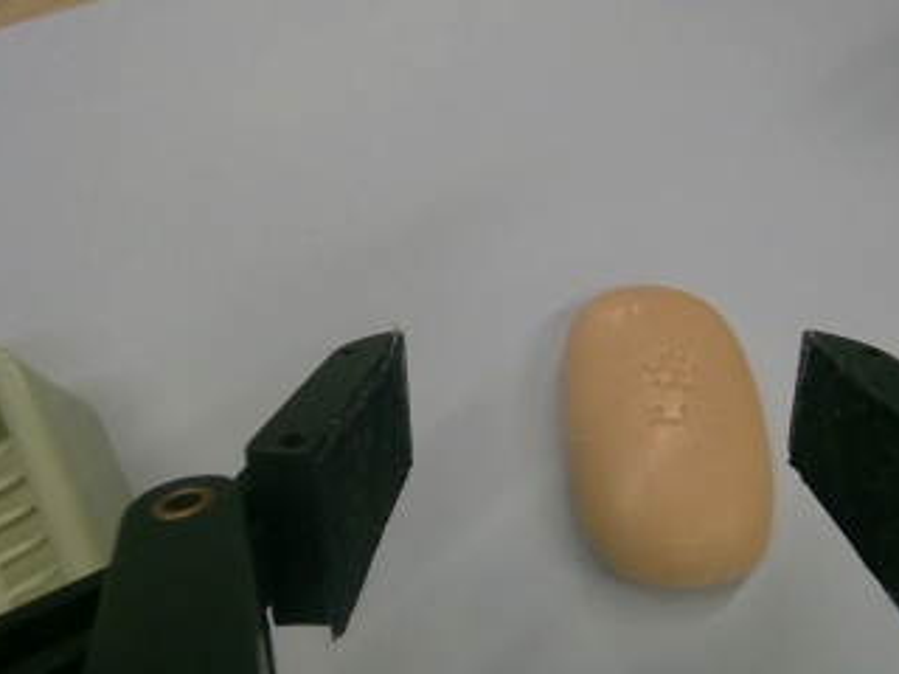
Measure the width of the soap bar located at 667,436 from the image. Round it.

2 inches

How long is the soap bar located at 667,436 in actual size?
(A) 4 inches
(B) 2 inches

A

